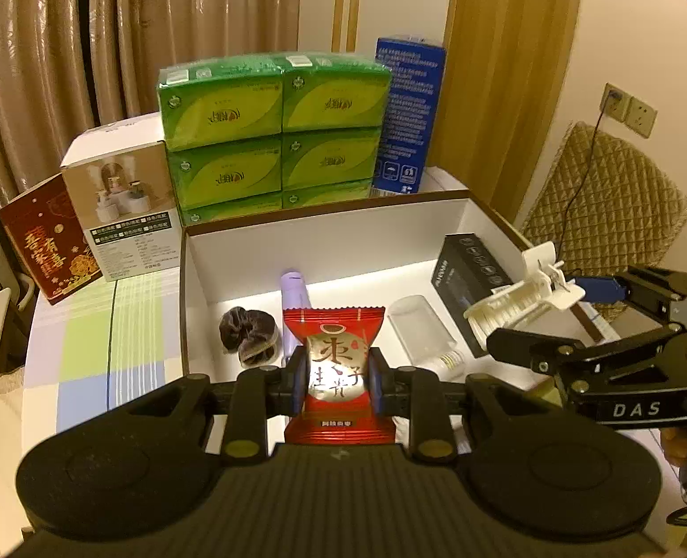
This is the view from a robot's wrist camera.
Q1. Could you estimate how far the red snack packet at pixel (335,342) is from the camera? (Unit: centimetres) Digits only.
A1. 14.6

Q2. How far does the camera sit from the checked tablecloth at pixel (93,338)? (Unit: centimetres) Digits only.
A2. 31.0

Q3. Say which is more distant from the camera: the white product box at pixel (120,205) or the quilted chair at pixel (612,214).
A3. quilted chair

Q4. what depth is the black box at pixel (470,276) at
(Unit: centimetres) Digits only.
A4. 33.6

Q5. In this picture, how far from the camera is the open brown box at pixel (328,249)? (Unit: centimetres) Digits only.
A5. 37.2

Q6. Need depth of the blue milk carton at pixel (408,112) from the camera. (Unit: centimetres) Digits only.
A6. 39.7

